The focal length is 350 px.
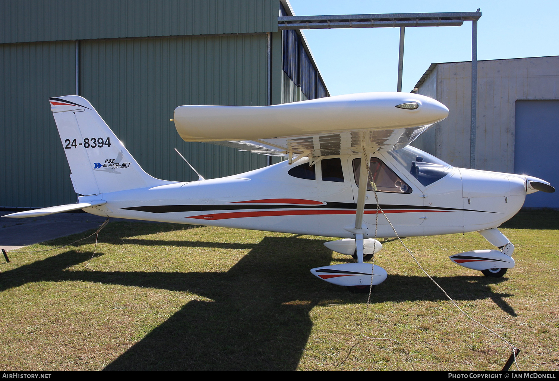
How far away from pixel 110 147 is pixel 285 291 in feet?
11.8

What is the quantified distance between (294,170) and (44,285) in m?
3.69

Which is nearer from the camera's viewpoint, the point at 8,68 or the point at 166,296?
the point at 166,296

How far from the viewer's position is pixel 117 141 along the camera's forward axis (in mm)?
5668

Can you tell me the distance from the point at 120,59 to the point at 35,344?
998 cm

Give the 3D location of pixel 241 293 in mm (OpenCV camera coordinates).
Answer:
(-467, 1270, 4309)

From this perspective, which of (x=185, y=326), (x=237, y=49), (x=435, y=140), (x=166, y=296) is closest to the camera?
(x=185, y=326)

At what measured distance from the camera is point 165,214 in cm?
529

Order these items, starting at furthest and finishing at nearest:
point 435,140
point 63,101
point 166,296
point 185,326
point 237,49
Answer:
point 435,140 > point 237,49 > point 63,101 > point 166,296 > point 185,326

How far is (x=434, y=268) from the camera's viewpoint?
5316 mm

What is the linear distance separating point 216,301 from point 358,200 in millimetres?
2210

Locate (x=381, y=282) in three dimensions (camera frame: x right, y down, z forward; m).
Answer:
(1.30, 1.17, 4.44)

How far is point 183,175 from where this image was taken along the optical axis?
10.9m

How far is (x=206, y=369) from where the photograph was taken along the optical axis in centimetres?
265

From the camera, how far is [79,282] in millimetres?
4676

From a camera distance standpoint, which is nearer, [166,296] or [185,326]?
[185,326]

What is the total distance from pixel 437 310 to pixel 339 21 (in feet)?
27.0

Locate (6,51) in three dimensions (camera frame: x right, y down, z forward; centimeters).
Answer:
(-888, -451, 1133)

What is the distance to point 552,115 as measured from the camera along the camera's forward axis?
11914mm

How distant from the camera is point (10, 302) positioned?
3.95 meters

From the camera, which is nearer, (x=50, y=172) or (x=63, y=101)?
(x=63, y=101)

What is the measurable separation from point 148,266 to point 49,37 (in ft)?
31.1

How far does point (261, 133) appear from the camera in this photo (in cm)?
279
